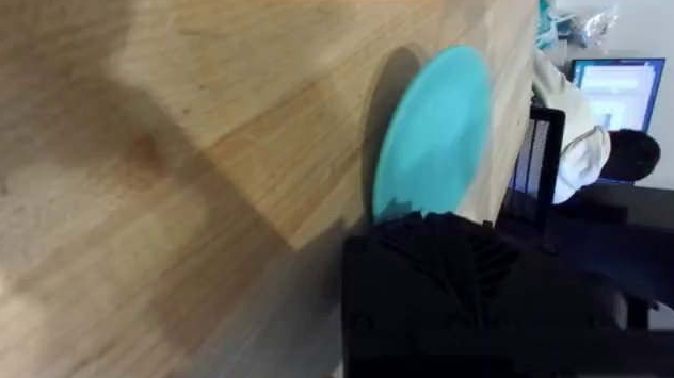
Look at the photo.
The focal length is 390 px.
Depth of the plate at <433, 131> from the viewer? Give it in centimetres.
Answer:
~22.0 cm
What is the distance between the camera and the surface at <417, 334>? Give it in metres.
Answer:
~0.113 m
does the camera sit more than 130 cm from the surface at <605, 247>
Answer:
yes
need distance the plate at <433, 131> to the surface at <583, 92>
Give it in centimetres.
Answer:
~208.0 cm
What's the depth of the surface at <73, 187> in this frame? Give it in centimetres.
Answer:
~7.2 cm
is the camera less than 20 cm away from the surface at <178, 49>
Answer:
yes
